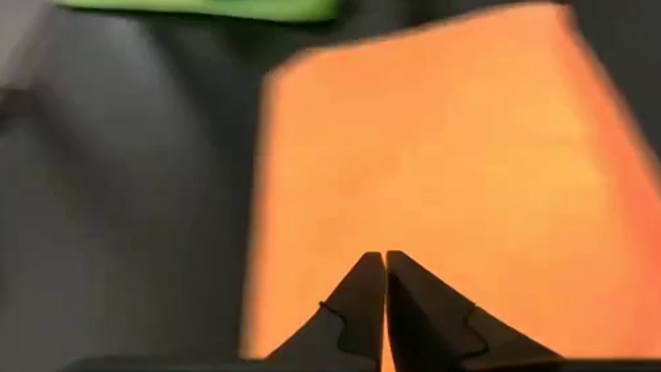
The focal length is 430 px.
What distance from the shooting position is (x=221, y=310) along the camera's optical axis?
18.7cm

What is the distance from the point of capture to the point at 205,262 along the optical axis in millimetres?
204

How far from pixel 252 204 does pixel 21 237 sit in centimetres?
15.1

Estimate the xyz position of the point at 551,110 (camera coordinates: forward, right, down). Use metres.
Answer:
(0.191, 0.100, -0.034)

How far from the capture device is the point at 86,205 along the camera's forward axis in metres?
0.253

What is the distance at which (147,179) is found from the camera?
0.820ft

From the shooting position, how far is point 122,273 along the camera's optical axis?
0.216m

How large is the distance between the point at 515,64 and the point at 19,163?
32.3 cm

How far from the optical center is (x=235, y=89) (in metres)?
0.271

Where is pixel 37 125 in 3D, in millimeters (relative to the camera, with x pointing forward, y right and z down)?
(319, -215, -45)

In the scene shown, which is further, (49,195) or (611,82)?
(49,195)

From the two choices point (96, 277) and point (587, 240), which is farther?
point (96, 277)

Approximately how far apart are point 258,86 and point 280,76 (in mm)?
15

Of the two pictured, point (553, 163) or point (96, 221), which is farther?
point (96, 221)

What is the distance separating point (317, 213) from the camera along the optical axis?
0.200 m

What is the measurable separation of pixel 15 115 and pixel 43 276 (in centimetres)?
17.0

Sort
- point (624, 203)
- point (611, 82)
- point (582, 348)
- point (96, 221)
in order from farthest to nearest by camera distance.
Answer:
point (96, 221) → point (611, 82) → point (624, 203) → point (582, 348)

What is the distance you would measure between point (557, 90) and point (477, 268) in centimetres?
9.6

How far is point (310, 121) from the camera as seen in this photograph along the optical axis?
0.769ft

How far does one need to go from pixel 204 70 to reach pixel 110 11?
165mm

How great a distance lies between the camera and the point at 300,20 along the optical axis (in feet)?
0.943

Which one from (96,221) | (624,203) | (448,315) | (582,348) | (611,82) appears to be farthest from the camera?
(96,221)

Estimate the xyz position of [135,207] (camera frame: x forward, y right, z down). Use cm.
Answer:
(24.0, -10.8, 1.2)
